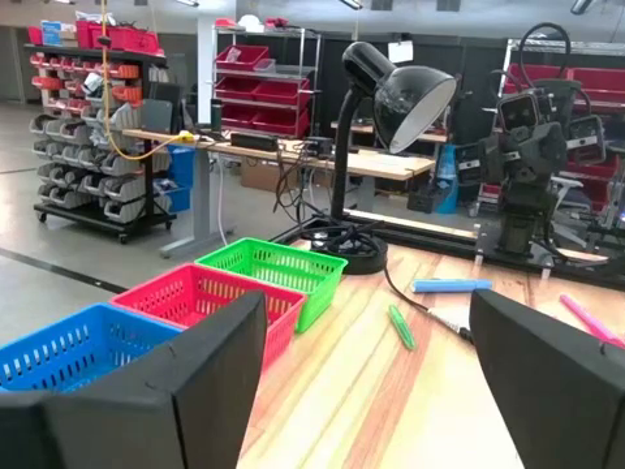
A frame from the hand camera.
In this picture, how far from the camera is the spot at 3,168?
Approximately 4.43 meters.

Given the spot at 181,129 and the spot at 619,185, return the one farther from the camera.
That's the spot at 619,185.

Depth estimate for the spot at 94,315, please.
About 0.37 meters from the camera.

Work out how far the spot at 3,168 is from the spot at 181,129.
It comes to 2.90 meters.

